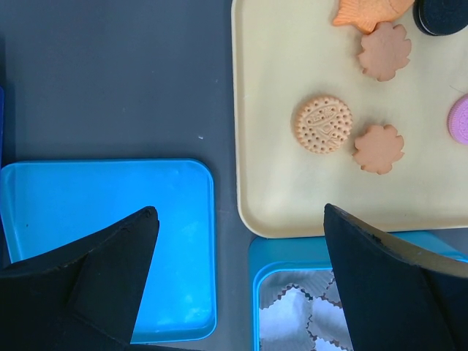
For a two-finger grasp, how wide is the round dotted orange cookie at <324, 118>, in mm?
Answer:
Around 49 mm.
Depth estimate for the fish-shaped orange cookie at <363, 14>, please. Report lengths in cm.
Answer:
Around 21.8 cm.
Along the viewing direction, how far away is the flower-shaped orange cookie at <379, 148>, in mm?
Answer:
Around 243 mm.
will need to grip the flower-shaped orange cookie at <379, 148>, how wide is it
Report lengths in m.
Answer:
Around 0.041 m.
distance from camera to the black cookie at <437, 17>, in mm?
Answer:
Around 221 mm.
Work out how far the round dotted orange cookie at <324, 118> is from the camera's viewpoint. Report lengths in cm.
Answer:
Around 23.8 cm.
